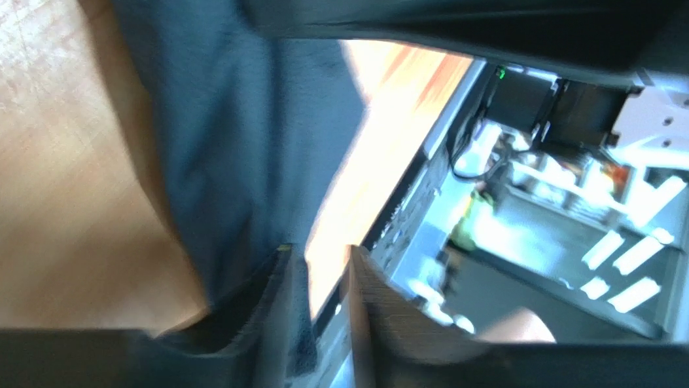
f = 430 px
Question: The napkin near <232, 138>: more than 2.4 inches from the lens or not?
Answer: yes

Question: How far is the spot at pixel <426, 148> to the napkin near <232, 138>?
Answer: 11.5 inches

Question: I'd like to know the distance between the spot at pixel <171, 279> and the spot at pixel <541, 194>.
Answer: 181.4 inches

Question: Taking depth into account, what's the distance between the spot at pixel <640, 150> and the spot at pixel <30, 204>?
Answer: 17.1 inches

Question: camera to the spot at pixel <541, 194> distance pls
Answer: 168.4 inches

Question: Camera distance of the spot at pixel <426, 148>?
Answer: 15.0 inches

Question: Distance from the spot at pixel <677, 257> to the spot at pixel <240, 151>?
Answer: 191.9 inches

